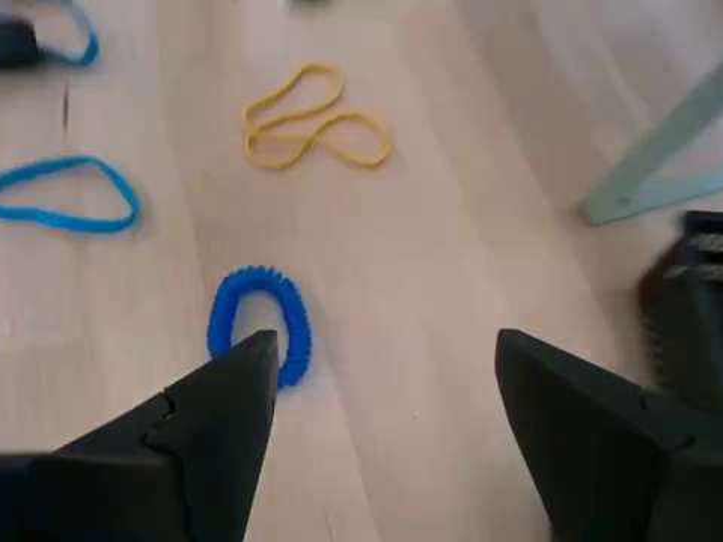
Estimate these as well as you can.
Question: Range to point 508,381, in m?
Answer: around 0.102 m

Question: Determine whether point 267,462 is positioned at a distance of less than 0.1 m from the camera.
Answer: no

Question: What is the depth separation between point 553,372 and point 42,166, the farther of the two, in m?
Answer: around 0.147 m

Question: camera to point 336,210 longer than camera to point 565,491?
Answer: yes

